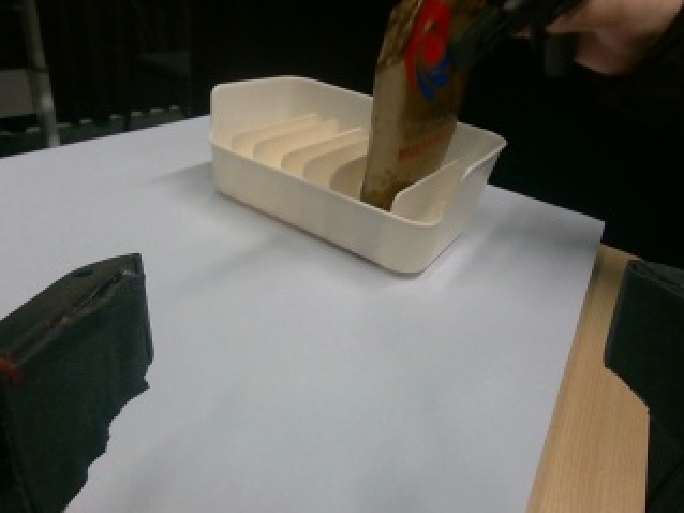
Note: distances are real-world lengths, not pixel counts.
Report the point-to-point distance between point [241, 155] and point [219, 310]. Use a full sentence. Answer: The distance from point [241, 155] to point [219, 310] is 147 mm.
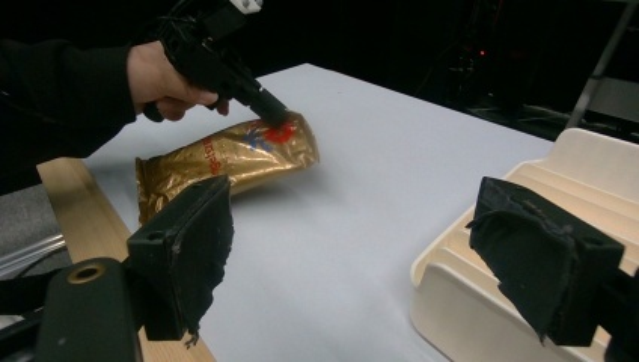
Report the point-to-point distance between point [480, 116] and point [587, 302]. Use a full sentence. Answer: The distance from point [480, 116] to point [587, 302] is 2051 mm.
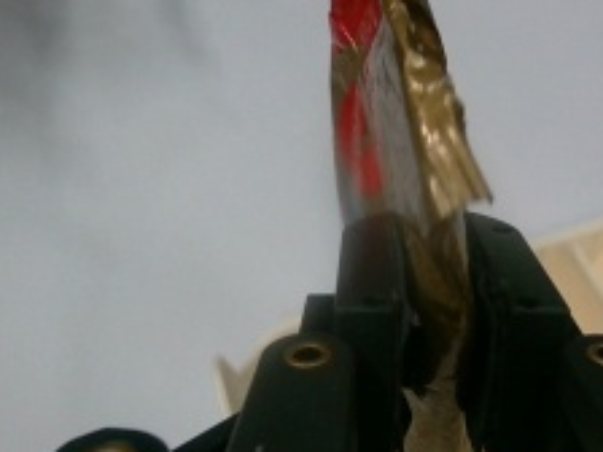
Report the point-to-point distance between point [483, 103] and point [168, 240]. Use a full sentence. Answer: The distance from point [483, 103] to point [168, 240] is 200 mm.
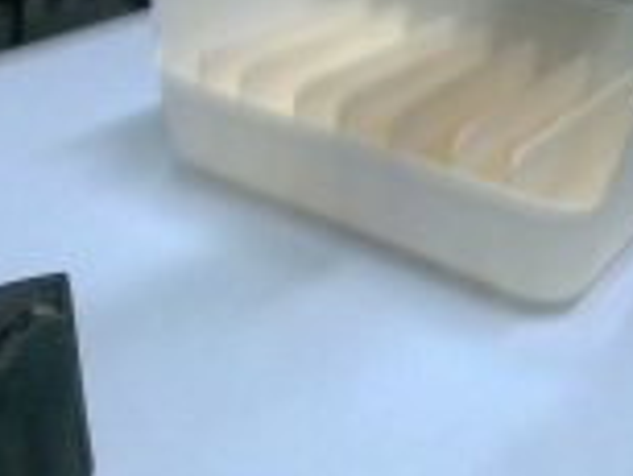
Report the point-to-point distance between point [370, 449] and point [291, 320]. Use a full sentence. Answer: The distance from point [370, 449] to point [291, 320] is 72 mm.
